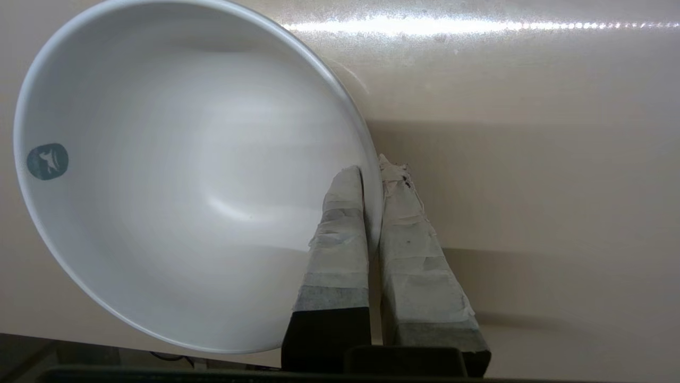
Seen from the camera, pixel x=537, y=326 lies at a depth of 185 mm.
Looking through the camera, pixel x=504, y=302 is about 184 mm away.
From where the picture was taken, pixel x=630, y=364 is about 184 mm away.
